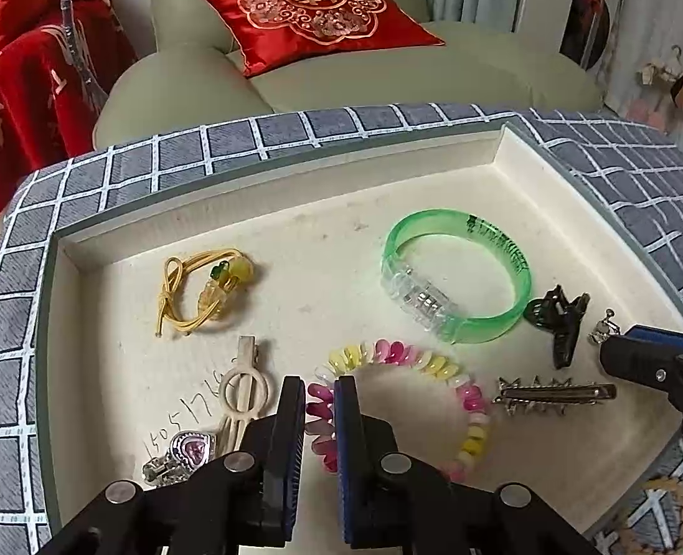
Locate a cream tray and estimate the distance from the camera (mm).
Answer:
[560,186], 210 mm

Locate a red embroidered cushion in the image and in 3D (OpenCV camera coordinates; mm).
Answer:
[317,10], at (-39, -521, 620)

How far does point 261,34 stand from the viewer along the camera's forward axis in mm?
609

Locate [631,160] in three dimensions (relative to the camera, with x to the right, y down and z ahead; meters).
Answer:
(0.303, -0.124, 0.303)

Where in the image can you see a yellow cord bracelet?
(200, 289)

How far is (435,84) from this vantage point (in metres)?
0.558

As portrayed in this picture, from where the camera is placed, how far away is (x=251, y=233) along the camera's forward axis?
7.81 inches

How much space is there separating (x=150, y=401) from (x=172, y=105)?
437 mm

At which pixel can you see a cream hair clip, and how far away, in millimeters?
(241, 392), 139 millimeters

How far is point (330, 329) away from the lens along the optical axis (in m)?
0.164

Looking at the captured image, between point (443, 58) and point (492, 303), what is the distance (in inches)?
24.83

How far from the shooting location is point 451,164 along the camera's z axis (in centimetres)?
24.1

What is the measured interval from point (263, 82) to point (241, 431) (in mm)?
607

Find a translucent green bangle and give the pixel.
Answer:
(457, 275)

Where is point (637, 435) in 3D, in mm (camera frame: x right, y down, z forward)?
(145, 74, 134)

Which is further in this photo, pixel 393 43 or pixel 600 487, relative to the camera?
pixel 393 43

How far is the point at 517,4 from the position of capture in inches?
33.18

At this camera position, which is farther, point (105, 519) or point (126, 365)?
point (126, 365)

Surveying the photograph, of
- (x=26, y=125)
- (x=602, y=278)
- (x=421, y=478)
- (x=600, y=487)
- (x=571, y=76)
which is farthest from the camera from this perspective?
(x=571, y=76)

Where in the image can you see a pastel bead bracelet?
(418, 356)

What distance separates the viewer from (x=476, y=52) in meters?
0.676

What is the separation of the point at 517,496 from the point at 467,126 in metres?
0.226

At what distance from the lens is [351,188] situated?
0.221 meters
